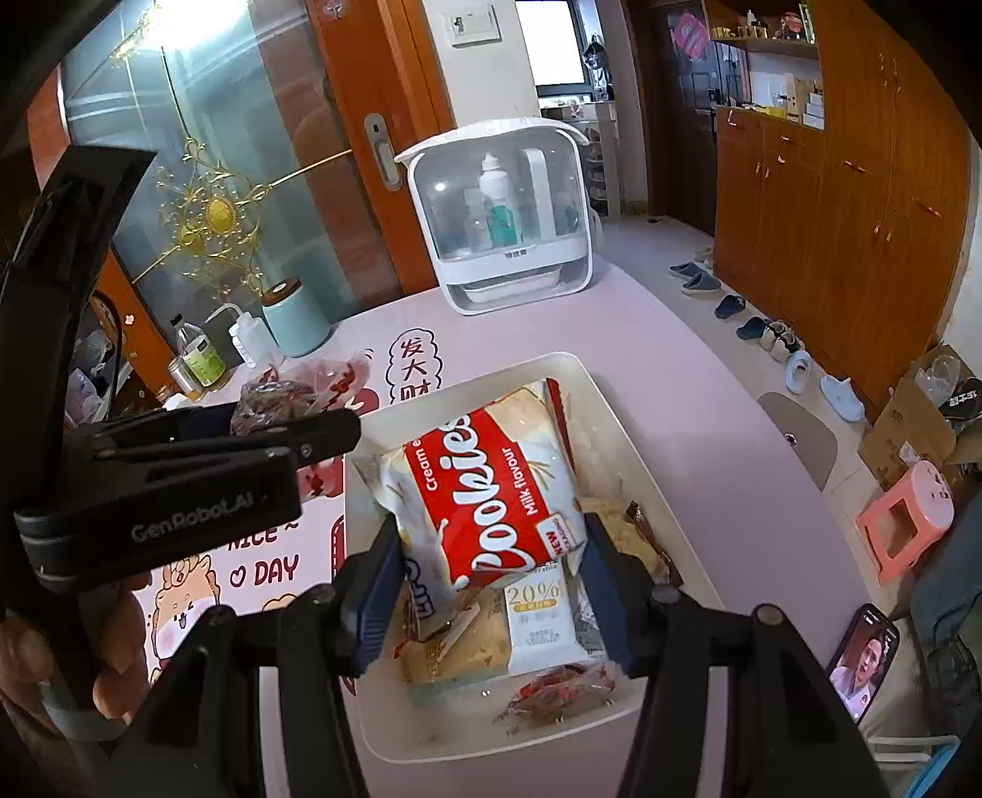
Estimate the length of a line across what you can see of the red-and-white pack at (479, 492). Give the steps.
Physical size ≈ 5.3 cm
Opposite edges: (447, 423), (519, 577)
Size in pixels = √((519 - 447)² + (577 - 423)²) = 170 px
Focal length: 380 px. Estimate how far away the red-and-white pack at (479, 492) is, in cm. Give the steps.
Distance from the camera = focal length × physical size / size in pixels = 380 × 5.3 / 170 = 11.8 cm
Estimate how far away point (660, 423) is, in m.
0.390
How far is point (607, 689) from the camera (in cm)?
21.2
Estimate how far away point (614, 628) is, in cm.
7.4
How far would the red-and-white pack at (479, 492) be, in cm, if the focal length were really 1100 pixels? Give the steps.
Distance from the camera = focal length × physical size / size in pixels = 1100 × 5.3 / 170 = 34.3 cm
